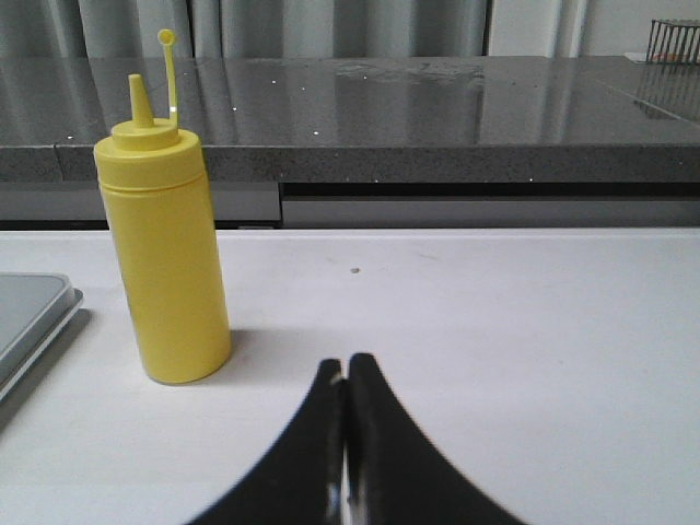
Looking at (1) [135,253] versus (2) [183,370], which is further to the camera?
(2) [183,370]

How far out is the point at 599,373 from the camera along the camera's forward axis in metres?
0.378

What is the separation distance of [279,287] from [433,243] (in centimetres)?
17.2

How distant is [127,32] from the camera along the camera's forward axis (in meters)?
1.114

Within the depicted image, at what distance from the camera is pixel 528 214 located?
59.3 cm

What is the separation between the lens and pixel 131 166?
11.71 inches

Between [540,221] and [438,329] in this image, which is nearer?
[438,329]

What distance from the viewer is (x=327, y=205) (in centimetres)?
59.3

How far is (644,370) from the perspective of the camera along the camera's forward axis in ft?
1.248

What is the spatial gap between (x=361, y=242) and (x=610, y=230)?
266 mm

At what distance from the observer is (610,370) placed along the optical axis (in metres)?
0.381

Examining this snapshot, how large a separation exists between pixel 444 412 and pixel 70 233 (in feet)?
1.495

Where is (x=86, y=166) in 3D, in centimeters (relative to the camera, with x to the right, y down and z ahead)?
(-26.6, -8.5, 55.6)

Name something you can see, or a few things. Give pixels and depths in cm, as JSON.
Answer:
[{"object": "seasoning bottle", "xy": [165, 252], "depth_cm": 32.1}]

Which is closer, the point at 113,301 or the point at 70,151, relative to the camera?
the point at 113,301

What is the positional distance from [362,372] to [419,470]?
32 mm

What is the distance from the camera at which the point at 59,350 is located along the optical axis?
40.8 cm

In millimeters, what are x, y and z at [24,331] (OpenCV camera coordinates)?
(-217, 55, 367)
